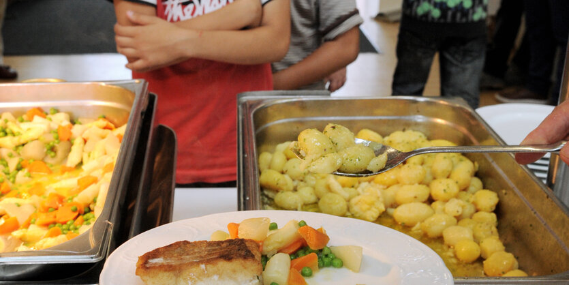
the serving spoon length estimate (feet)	1.0
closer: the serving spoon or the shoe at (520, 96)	serving spoon
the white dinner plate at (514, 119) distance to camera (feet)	4.2
